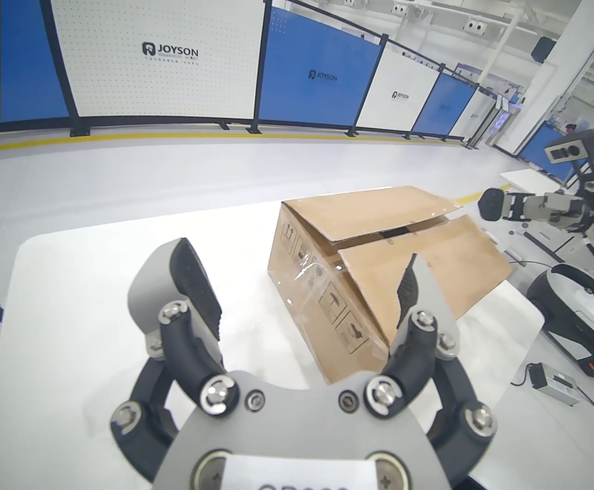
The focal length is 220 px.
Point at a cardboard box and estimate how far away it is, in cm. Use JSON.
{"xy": [341, 252], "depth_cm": 26.6}
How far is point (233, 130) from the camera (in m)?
2.31
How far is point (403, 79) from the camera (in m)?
2.88
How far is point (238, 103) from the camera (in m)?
2.13
